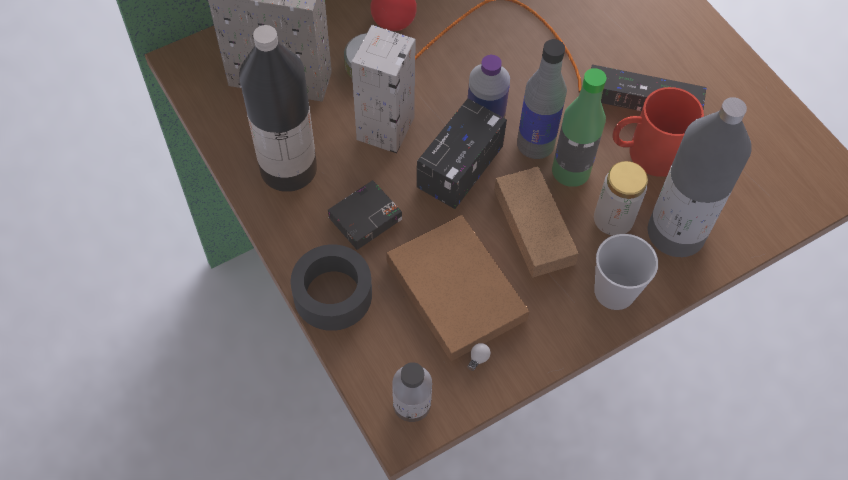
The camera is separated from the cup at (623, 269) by 5 ft.
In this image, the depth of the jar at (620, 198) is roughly 5 ft.
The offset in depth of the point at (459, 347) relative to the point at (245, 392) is -3 ft.
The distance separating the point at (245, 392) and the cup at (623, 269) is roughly 3 ft.
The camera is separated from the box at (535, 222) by 5 ft.
